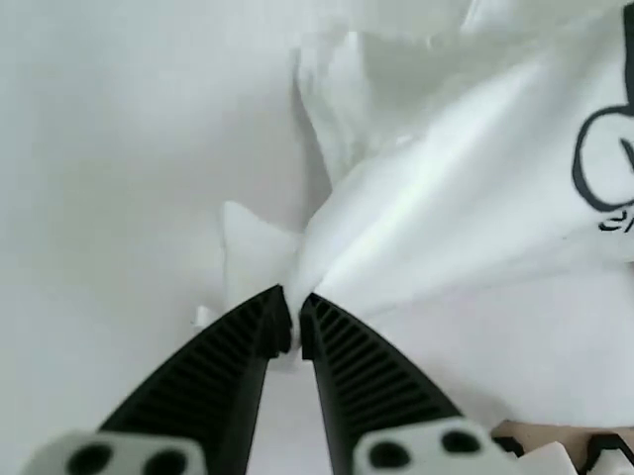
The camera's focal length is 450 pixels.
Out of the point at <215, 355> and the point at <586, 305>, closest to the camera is the point at <215, 355>.
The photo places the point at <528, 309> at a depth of 247 millimetres.
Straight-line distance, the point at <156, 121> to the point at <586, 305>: 268 millimetres.
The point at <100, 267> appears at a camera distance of 302 millimetres.
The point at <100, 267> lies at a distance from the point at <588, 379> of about 305 millimetres.
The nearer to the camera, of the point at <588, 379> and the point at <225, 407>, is the point at <225, 407>.
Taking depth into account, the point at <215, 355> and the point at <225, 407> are 16 millimetres apart.
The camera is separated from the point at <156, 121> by 275 millimetres.
